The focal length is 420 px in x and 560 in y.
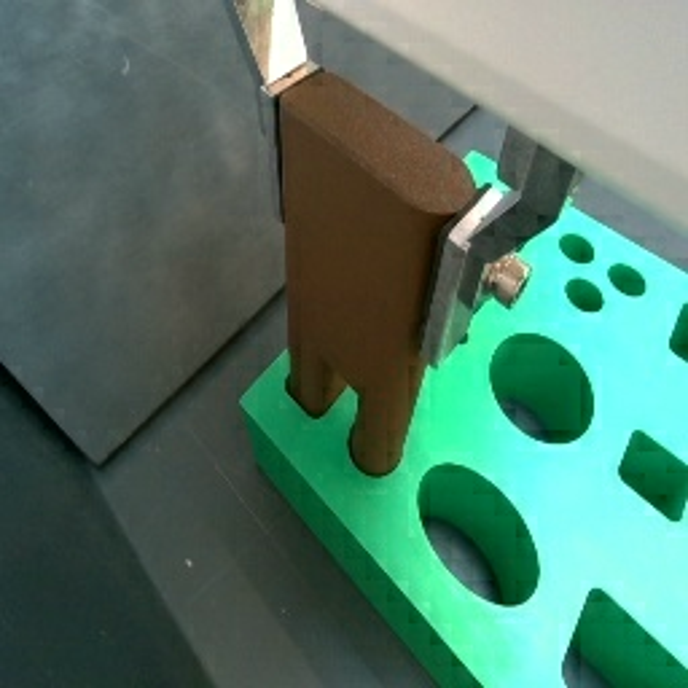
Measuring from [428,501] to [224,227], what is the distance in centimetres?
18.3

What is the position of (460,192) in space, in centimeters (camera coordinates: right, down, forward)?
(3.4, -3.1, 11.4)

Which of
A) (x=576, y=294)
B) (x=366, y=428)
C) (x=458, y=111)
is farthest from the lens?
(x=458, y=111)

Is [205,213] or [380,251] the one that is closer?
[380,251]

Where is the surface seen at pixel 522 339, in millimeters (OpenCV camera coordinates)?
(106, -3, 238)

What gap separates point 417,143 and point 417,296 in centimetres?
3.4

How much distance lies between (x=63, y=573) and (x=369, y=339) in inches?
5.23

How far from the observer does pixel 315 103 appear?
0.130m

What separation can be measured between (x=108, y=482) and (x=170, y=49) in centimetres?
19.9

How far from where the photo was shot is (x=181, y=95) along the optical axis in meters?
0.258

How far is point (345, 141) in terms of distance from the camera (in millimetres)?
121

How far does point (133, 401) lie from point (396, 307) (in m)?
0.192

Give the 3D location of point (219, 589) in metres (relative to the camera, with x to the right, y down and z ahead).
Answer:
(-0.061, 0.095, 0.219)

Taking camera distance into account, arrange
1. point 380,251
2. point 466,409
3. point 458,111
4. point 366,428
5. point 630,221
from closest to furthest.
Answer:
point 380,251
point 366,428
point 466,409
point 630,221
point 458,111

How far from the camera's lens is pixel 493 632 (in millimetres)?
163

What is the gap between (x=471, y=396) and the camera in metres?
0.215

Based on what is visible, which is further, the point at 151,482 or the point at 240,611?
the point at 151,482

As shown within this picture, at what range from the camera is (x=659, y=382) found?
8.62 inches

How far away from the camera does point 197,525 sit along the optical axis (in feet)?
0.772

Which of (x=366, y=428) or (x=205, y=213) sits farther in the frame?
(x=205, y=213)

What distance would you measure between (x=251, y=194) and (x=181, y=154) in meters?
0.050

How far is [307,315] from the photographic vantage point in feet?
0.568

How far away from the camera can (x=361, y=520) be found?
18.6 centimetres
